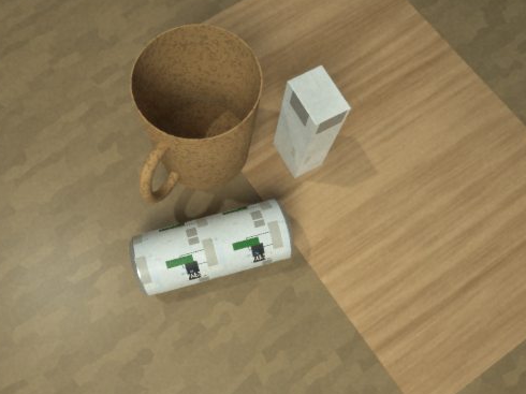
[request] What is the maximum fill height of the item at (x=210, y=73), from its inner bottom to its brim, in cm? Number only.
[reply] 10.4
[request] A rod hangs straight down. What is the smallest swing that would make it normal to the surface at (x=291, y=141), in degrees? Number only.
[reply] 90
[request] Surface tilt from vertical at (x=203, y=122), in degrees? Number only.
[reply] 90
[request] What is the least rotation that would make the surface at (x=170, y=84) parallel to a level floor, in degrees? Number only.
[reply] 87
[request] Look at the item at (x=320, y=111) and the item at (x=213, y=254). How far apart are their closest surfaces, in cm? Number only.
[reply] 3.9
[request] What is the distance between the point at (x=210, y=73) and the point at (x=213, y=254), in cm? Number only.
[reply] 16.4
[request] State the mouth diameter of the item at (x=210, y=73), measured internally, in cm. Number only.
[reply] 9.6
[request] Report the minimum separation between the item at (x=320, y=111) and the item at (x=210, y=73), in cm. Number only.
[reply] 2.0
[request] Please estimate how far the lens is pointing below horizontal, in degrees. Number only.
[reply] 70
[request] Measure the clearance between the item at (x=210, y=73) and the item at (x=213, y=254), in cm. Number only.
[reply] 2.2
